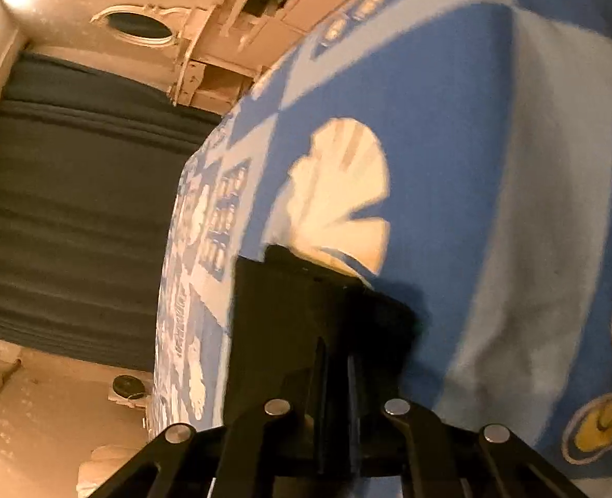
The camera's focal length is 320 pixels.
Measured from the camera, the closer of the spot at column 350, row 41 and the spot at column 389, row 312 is the spot at column 389, row 312.
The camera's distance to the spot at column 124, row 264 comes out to 2.7 metres.
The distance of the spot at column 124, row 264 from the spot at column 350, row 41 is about 3.1 metres.
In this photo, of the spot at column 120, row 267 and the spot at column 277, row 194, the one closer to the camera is the spot at column 277, row 194.
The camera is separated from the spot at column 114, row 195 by 2.6 metres.
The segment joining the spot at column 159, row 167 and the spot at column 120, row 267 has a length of 1.0 metres.
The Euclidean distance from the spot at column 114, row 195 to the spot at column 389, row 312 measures 3.1 metres.
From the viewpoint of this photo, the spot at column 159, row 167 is 2.7 metres away.
